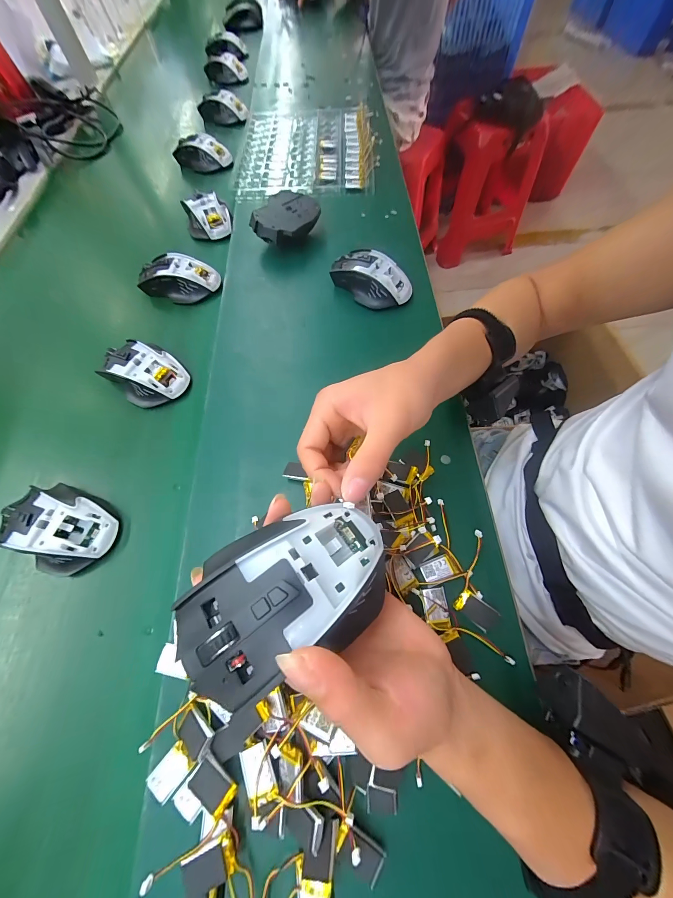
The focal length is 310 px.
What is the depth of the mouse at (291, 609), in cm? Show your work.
Edges: (177, 659), (383, 542)
Actual size ≈ 12.3 cm
Size in the image = √((383 - 177)² + (659 - 542)²) = 237 px
Depth = focal length · actual size / size in the image = 310 · 12.3 / 237 = 16.1 cm
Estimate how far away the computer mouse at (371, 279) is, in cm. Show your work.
Edges: (331, 279), (409, 279)
Actual size ≈ 10.6 cm
Size in the image = 409 - 331 = 78 px
Depth = focal length · actual size / size in the image = 310 · 10.6 / 78 = 42.1 cm
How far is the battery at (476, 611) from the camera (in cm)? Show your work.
Edges: (458, 595), (495, 625)
Actual size ≈ 4.0 cm
Size in the image = √((495 - 458)² + (625 - 595)²) = 48 px
Depth = focal length · actual size / size in the image = 310 · 4.0 / 48 = 25.8 cm
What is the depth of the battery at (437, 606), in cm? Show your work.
Edges: (432, 587), (441, 630)
Actual size ≈ 3.7 cm
Size in the image = √((441 - 432)² + (630 - 587)²) = 44 px
Depth = focal length · actual size / size in the image = 310 · 3.7 / 44 = 26.1 cm
